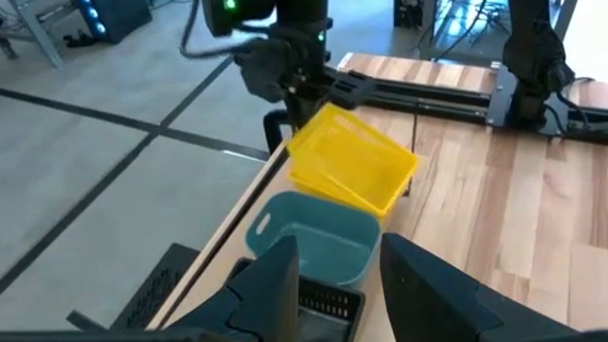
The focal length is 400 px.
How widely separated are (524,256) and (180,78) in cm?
261.3

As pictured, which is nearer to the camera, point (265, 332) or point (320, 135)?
point (265, 332)

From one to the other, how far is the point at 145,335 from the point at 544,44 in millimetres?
692

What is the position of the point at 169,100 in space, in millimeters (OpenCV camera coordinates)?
(-872, -456, 2579)

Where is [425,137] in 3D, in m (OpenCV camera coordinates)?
(0.223, -0.062, 0.741)

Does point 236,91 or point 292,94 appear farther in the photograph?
point 236,91

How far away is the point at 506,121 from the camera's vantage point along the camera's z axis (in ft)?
2.323

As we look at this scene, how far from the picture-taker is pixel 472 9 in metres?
2.773

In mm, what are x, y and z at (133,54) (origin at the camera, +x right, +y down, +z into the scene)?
(-1334, -907, 3117)

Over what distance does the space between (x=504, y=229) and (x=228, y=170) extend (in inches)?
63.02

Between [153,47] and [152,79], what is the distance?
500 millimetres

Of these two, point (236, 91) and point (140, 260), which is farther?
point (236, 91)

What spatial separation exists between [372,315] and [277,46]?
351mm

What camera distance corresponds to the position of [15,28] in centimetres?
309.4

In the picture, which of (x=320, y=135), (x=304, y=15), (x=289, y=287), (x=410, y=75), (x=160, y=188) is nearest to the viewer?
(x=289, y=287)

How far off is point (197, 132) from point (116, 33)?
165.8 cm

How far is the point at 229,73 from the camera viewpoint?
2.713m

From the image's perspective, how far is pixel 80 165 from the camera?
87.34 inches

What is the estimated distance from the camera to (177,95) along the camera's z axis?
260.2cm

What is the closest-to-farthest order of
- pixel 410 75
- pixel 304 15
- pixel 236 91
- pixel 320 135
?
1. pixel 304 15
2. pixel 320 135
3. pixel 410 75
4. pixel 236 91

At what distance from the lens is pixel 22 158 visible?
7.731 ft

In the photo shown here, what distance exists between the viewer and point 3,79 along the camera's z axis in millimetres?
3130

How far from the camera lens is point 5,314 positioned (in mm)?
1594
